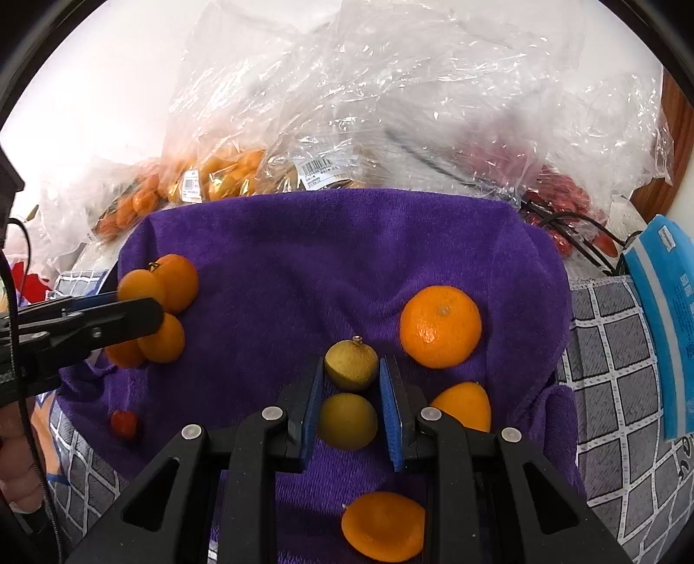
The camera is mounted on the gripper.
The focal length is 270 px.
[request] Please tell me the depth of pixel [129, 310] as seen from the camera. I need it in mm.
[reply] 93 mm
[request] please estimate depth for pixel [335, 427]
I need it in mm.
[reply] 99 mm
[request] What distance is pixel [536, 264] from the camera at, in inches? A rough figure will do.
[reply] 5 in
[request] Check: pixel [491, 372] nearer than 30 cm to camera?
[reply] Yes
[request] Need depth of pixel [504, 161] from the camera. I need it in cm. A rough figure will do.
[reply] 15 cm
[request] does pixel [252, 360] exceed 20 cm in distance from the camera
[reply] No
